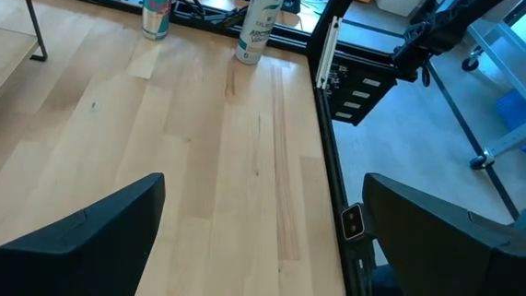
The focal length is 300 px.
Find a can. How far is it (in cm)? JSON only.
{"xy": [266, 0], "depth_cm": 52.4}
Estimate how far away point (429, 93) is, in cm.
231.7
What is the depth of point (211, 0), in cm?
72.6
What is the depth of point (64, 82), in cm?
49.2
